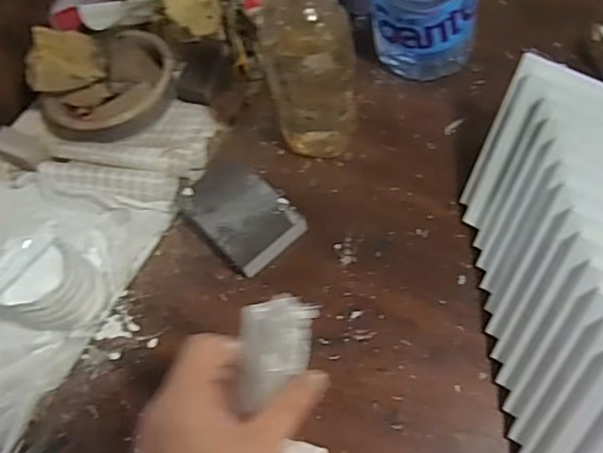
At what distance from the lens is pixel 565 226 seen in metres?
0.384

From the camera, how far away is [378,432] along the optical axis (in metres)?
0.434

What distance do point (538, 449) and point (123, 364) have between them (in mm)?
339

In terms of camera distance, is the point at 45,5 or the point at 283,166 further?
the point at 45,5

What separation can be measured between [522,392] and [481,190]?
176mm

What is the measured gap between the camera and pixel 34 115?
0.656 metres

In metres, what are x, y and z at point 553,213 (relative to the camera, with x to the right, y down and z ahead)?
(0.187, -0.010, 0.398)

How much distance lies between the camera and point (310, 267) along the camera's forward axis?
50.6cm

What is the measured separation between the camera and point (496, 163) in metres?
0.470

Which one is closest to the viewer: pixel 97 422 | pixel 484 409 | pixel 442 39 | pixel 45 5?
pixel 484 409

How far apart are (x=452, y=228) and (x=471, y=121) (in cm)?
12.4

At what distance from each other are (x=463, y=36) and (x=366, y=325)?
29.4 centimetres

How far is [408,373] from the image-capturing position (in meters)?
0.451

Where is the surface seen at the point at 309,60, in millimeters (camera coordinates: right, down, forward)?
(8, -128, 444)

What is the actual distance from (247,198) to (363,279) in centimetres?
12.6

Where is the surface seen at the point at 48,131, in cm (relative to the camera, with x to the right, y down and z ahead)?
(-26.1, -9.9, 64.3)

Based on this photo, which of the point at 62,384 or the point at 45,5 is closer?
the point at 62,384

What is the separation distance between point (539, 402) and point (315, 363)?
177mm

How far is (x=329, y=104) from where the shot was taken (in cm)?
48.4

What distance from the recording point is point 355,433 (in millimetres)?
436

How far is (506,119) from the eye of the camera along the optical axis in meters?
0.463

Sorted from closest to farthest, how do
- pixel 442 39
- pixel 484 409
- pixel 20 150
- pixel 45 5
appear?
pixel 484 409 → pixel 442 39 → pixel 20 150 → pixel 45 5
